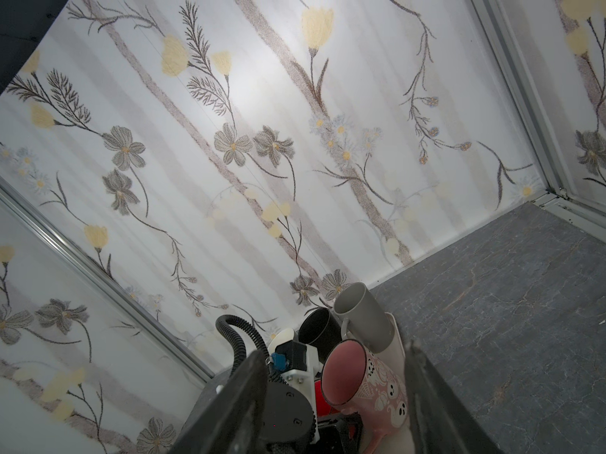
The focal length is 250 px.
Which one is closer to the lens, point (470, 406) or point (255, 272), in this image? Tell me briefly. Closer: point (470, 406)
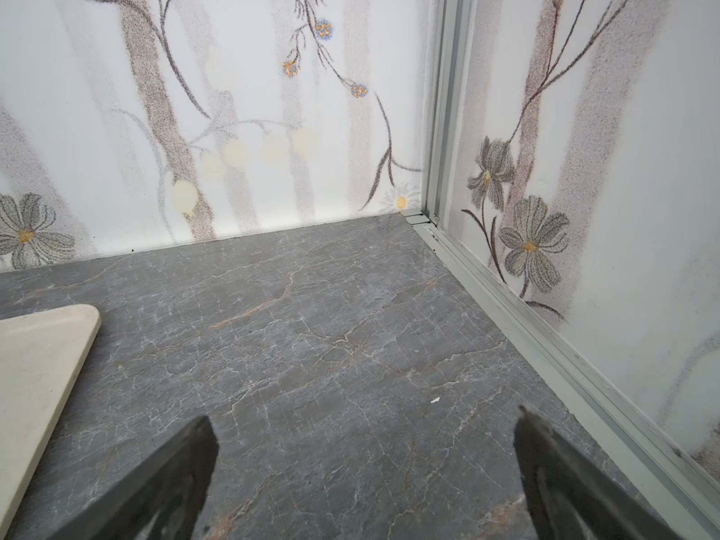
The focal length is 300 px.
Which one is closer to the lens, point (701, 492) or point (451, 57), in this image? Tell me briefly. Closer: point (701, 492)
